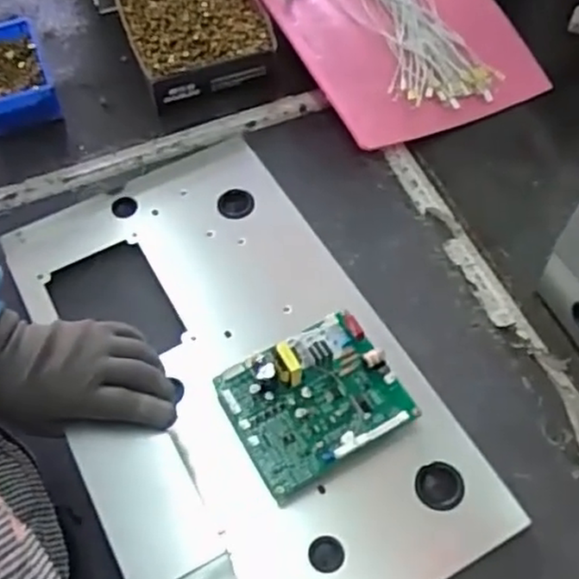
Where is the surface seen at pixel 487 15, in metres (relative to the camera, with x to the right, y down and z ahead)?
(0.260, -0.361, 0.913)

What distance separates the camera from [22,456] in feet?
1.742

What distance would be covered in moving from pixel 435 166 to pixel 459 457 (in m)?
0.365

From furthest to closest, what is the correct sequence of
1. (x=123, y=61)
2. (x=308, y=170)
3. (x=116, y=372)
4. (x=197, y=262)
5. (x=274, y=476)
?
(x=123, y=61)
(x=308, y=170)
(x=197, y=262)
(x=274, y=476)
(x=116, y=372)

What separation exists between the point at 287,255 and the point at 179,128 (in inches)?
10.16

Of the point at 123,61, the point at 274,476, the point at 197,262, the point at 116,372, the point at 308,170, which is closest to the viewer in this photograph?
the point at 116,372

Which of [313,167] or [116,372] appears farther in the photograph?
[313,167]

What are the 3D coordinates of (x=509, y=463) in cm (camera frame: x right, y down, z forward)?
(19.7, 15.6, 61.7)

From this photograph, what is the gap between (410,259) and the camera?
739mm

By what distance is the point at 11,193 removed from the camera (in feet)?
2.748

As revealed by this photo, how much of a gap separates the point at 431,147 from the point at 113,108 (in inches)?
16.65

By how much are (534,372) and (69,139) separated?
24.98 inches

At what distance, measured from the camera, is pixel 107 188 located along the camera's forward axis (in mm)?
822

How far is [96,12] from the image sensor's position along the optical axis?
1.003 m

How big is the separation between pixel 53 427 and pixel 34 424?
0.047 feet

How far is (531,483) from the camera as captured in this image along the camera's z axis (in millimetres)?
605

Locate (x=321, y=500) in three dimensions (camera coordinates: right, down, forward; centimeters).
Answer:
(2.9, 19.0, 61.4)

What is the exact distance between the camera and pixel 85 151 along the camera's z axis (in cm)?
87.5

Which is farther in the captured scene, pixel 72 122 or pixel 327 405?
pixel 72 122

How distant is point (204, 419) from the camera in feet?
2.159

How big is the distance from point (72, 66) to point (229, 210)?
0.398 meters

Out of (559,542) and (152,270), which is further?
(152,270)

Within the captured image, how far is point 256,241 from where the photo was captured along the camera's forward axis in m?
0.754
